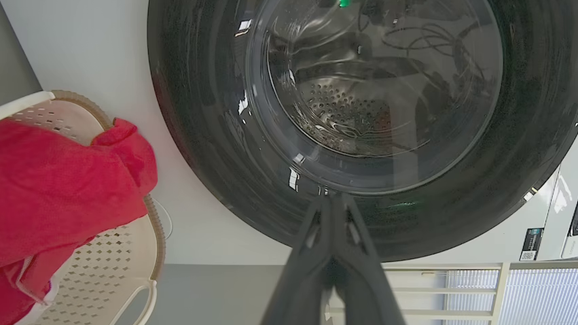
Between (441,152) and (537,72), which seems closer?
(537,72)

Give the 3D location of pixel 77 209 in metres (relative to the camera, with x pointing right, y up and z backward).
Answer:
(-0.195, -0.043, -0.341)

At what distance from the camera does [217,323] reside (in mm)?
915

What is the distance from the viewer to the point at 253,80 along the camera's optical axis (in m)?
0.396

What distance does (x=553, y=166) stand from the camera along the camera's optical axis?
0.313m

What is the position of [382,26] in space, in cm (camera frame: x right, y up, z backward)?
(10.0, 14.6, -34.0)

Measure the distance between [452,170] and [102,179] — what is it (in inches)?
14.79

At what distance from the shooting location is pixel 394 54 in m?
0.351

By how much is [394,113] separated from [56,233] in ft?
1.163

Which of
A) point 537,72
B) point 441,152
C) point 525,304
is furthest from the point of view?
point 525,304

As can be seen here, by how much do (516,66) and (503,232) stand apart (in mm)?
232

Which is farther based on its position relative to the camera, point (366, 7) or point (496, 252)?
point (496, 252)

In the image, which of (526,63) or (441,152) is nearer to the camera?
(526,63)

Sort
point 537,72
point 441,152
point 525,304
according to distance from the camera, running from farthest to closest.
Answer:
point 525,304, point 441,152, point 537,72

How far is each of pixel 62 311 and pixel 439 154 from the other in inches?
19.25

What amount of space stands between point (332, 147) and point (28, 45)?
1.245 ft

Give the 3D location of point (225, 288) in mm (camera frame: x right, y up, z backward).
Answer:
(-167, -342, -958)

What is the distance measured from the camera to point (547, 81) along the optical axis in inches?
11.05

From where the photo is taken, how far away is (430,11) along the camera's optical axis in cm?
31.5

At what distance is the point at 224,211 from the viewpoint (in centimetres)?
48.9

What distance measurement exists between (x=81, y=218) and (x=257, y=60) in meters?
0.232

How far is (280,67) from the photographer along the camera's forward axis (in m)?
0.390

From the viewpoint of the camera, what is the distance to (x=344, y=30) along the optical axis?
0.355m
